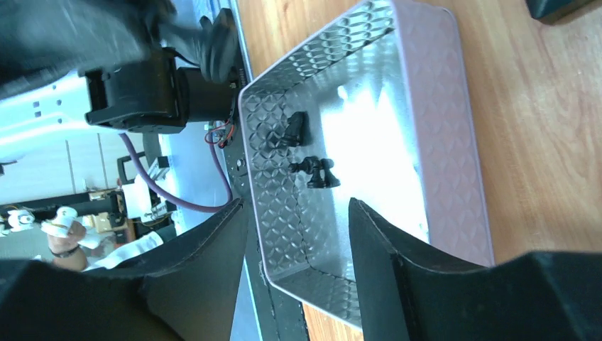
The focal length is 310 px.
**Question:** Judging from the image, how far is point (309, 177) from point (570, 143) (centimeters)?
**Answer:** Roughly 18.3 cm

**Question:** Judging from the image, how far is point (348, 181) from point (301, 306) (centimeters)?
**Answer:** Roughly 16.8 cm

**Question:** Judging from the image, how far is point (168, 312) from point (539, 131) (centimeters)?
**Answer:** Roughly 15.8 cm

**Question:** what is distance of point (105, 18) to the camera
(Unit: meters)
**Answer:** Roughly 0.089 m

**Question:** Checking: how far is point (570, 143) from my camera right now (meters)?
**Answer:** Roughly 0.125 m

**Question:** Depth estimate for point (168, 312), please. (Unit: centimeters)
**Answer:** Roughly 6.1 cm

